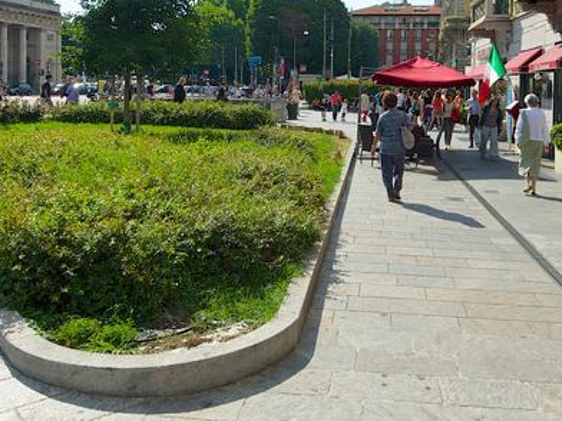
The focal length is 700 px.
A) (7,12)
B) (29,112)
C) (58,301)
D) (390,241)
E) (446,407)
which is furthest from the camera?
(7,12)

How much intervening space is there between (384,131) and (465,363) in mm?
6907

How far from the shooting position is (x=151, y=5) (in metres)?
19.1

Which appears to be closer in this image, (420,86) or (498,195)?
(498,195)

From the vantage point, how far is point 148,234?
19.7 ft

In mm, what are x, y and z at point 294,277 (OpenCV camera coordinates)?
(140, 559, 6401)

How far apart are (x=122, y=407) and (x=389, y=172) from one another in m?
7.90

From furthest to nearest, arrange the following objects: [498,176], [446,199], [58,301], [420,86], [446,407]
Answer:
[420,86] > [498,176] > [446,199] > [58,301] > [446,407]

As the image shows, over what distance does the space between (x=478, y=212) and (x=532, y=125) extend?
2372 millimetres

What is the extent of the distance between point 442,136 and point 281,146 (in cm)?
1098

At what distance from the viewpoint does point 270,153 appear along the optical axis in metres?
12.7

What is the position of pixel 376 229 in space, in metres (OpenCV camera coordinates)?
(1.28, 0.22, 9.38)

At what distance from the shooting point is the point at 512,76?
2464 cm

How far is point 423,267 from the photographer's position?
24.6 ft

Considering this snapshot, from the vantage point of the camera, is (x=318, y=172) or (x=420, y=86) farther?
(x=420, y=86)

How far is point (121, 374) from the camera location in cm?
443

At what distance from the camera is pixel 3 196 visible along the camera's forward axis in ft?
24.6

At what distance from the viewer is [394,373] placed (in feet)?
15.7

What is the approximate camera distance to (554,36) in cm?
1864

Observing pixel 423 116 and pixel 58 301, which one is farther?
pixel 423 116

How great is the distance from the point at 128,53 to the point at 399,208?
1106 centimetres

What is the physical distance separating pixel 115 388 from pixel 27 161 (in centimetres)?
603

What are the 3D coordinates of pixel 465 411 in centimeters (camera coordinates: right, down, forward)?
(108, 114, 422)
